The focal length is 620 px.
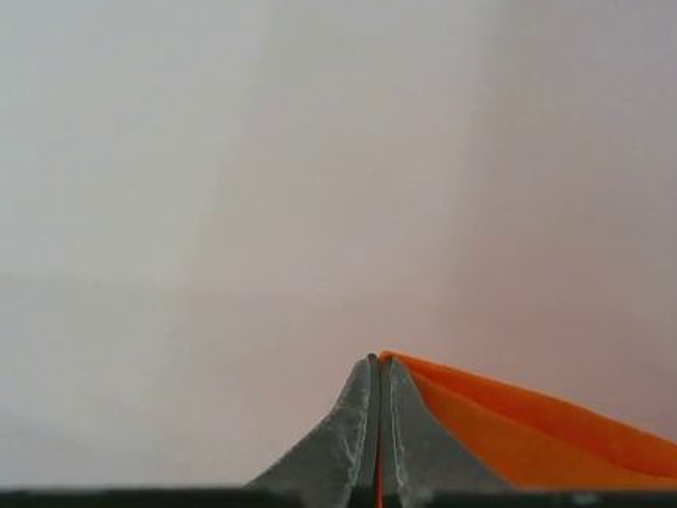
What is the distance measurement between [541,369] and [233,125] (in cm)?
35.4

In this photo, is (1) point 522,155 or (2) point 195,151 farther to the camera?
(2) point 195,151

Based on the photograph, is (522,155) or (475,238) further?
(475,238)

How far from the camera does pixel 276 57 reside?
0.46 m

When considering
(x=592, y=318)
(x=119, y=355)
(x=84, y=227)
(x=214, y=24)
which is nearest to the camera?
(x=214, y=24)

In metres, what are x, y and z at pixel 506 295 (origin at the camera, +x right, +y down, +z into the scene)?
(0.149, 0.036, 0.534)

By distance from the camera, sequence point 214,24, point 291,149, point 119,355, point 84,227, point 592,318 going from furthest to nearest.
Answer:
point 119,355
point 84,227
point 592,318
point 291,149
point 214,24

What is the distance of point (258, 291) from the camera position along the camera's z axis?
1.888 ft

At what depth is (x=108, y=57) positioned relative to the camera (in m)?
0.48

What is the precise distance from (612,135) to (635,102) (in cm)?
2.7

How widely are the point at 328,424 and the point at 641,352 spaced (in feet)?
1.73

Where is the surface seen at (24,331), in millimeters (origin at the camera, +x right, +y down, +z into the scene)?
(-318, 80, 649)

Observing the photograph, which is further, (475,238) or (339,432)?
(475,238)

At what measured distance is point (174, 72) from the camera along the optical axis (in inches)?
18.91

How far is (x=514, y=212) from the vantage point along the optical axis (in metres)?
0.49

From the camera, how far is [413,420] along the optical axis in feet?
0.34

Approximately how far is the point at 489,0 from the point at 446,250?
0.20 metres

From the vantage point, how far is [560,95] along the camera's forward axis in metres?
0.44

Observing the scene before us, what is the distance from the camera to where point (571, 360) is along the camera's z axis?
0.56 meters

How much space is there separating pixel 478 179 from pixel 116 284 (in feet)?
1.15

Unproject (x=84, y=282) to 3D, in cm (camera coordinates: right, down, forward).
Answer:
(-23.8, 2.8, 60.2)

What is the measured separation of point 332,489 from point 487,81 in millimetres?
412

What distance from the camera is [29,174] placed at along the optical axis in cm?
55.0
